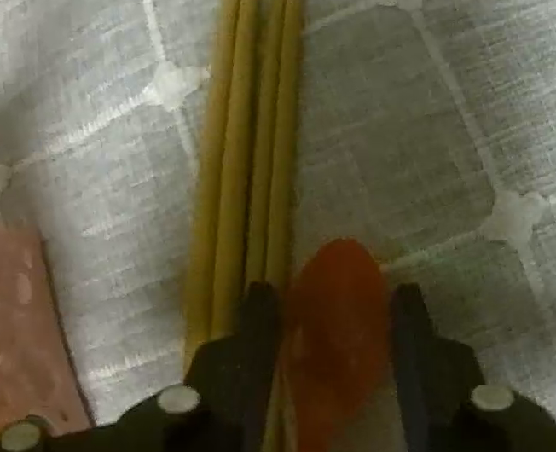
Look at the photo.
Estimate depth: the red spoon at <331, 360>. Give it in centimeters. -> 12.4 cm
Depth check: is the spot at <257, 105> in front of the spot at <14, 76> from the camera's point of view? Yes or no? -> Yes
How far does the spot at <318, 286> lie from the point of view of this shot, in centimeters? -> 12.7 cm
